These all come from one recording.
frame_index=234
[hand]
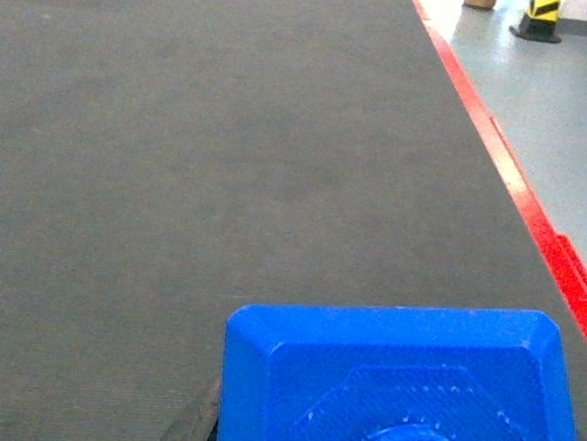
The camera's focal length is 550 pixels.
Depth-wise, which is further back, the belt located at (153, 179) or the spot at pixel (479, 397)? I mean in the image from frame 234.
The belt located at (153, 179)
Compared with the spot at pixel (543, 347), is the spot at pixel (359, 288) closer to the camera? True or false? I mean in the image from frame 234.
False
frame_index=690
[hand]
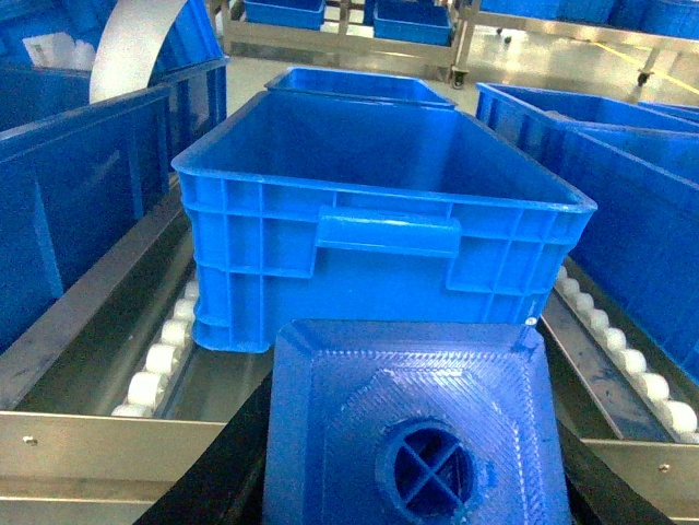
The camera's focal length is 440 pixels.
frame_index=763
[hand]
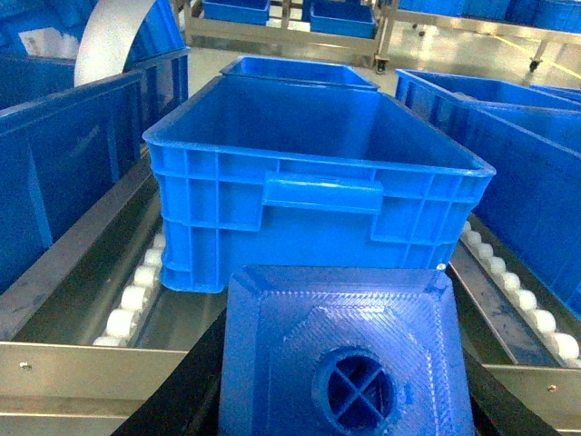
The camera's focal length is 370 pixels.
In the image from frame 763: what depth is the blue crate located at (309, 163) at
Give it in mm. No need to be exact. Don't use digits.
Three hundred fourteen millimetres
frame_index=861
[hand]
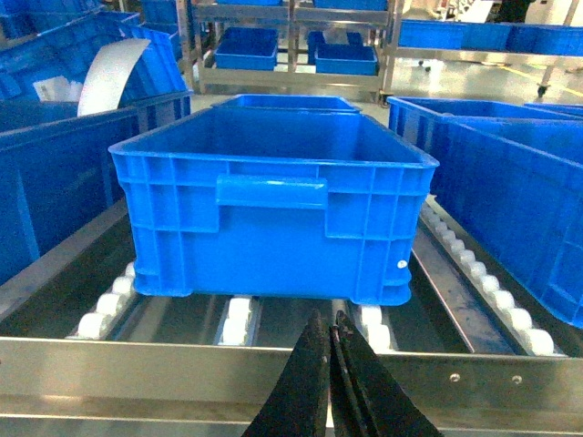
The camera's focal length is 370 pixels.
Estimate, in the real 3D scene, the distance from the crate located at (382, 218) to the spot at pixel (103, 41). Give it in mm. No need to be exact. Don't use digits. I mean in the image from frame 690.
Five hundred thirty-three millimetres
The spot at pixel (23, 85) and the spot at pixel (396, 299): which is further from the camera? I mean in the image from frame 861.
The spot at pixel (23, 85)
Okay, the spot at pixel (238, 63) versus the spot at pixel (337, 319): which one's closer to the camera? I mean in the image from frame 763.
The spot at pixel (337, 319)
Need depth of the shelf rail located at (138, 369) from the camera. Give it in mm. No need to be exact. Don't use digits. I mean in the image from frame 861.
Three hundred twenty-three millimetres
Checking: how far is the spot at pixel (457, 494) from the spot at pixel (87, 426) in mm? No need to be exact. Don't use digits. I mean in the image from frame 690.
Three hundred nine millimetres
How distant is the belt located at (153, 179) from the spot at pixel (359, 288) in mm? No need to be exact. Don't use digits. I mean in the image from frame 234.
Two hundred forty-one millimetres
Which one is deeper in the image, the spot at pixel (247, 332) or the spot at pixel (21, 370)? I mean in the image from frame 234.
The spot at pixel (21, 370)
